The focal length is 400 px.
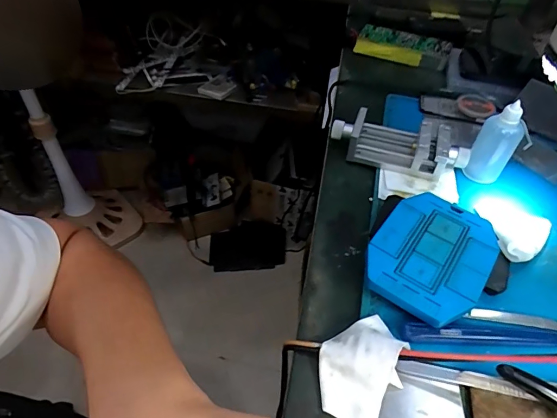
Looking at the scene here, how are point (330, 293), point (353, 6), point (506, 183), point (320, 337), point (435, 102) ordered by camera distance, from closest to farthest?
point (320, 337)
point (330, 293)
point (506, 183)
point (435, 102)
point (353, 6)

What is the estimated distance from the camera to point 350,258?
1.096 ft

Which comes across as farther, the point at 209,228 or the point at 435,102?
the point at 209,228

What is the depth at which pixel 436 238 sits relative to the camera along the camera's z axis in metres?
0.323

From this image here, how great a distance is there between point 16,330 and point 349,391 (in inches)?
8.96

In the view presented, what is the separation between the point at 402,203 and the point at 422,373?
0.451ft

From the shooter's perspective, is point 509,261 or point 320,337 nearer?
point 320,337

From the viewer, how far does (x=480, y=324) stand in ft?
0.951

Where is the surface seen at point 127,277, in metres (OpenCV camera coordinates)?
(-0.117, 0.053, 0.306)

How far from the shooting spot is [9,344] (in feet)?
0.894

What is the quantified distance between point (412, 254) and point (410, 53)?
0.355 m

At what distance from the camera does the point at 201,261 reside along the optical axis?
1.212 m

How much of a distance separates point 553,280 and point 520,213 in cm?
6.7

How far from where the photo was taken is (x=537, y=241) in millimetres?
341

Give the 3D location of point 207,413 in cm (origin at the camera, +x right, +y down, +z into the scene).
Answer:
(-3.6, 10.3, 19.9)

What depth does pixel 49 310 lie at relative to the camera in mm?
295

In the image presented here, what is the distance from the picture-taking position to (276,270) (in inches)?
47.32

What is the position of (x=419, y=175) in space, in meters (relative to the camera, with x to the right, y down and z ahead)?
(0.141, -0.033, 0.396)

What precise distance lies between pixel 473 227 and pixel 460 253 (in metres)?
0.034

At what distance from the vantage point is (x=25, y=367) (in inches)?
36.65

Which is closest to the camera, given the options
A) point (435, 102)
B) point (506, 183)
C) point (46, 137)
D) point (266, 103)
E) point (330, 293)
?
point (330, 293)

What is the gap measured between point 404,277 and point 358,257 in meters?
0.049

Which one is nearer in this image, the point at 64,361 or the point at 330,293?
the point at 330,293
